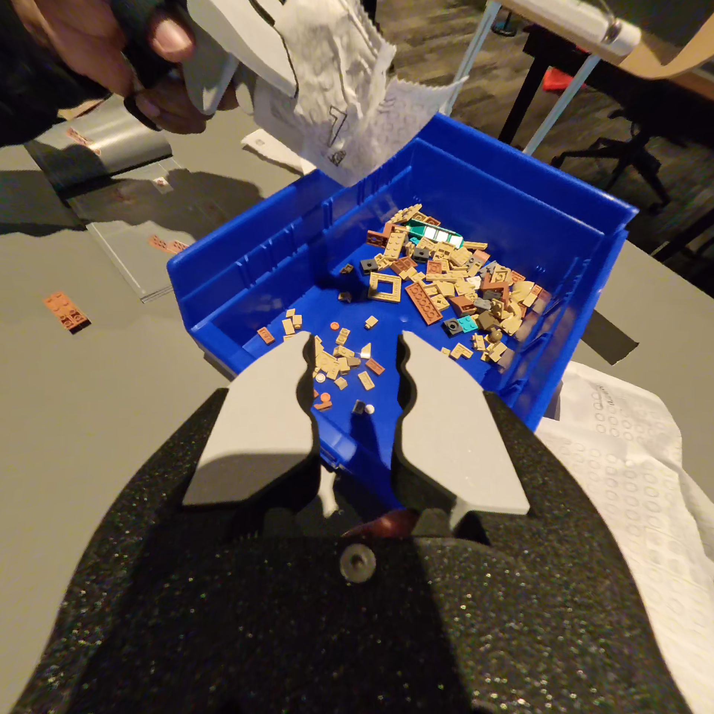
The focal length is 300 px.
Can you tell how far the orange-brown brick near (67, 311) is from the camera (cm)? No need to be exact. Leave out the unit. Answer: 26
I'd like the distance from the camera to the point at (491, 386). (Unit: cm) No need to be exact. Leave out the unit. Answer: 23
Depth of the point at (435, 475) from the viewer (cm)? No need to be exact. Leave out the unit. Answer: 7
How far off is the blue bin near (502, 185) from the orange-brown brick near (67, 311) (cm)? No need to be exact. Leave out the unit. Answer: 41
